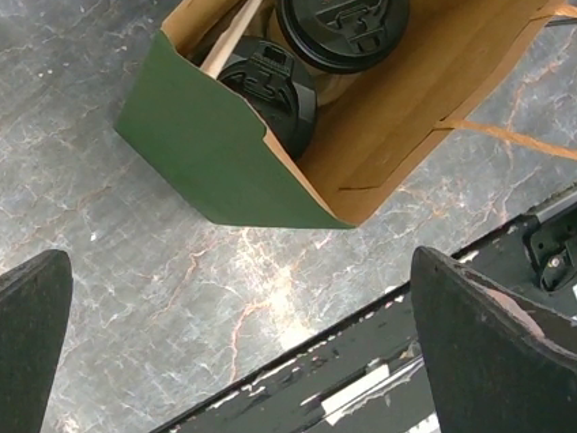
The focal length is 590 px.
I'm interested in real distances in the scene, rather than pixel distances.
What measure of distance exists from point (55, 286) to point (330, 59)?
0.935 ft

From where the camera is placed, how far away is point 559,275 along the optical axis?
605 millimetres

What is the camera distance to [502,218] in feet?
1.935

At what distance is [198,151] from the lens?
1.029 ft

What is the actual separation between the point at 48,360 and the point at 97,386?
1.170 feet

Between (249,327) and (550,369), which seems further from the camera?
(249,327)

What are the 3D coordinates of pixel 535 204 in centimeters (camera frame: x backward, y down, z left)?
(-60.4, -1.2, -24.5)

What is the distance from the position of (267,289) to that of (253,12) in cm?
23.5

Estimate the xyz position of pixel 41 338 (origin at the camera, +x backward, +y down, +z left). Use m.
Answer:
(-0.124, 0.026, 0.053)

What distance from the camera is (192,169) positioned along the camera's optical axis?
1.198 feet

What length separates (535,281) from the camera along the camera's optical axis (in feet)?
1.975

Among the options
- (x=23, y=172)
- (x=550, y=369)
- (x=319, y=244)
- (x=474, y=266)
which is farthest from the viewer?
(x=474, y=266)

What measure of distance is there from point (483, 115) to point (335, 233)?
0.194 m

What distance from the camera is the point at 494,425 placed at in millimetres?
104

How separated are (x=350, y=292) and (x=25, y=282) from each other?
0.433 m

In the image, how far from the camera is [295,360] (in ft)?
1.689

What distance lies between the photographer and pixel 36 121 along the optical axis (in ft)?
1.425

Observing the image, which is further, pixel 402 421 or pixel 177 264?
pixel 402 421

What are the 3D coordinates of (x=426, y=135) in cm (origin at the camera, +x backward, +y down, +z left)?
(-25.9, -3.5, -5.9)

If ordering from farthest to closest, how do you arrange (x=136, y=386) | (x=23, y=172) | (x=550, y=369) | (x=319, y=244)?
(x=319, y=244), (x=136, y=386), (x=23, y=172), (x=550, y=369)

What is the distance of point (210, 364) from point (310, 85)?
0.250 metres

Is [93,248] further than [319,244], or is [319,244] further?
[319,244]

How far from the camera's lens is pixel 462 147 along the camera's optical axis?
0.572 metres
